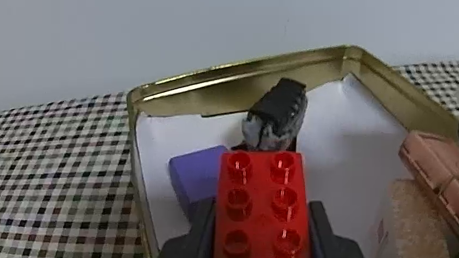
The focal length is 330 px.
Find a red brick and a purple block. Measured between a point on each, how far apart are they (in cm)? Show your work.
Red brick: at (262, 240), depth ≈ 9.8 cm
Purple block: at (194, 175), depth ≈ 19.0 cm
Difference across the image ≈ 3.9 cm
Depth difference = 19.0 - 9.8 = 9.2 cm
Straight-line distance = sqrt(difference across the image^2 + depth difference^2) = sqrt(3.9^2 + 9.2^2) = 10.0 cm
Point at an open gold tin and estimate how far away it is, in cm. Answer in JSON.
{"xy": [385, 73], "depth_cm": 25.0}
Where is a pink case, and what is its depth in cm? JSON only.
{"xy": [437, 172], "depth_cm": 14.4}
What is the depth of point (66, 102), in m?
0.303
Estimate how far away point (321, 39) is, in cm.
32.8
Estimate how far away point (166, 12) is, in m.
0.284
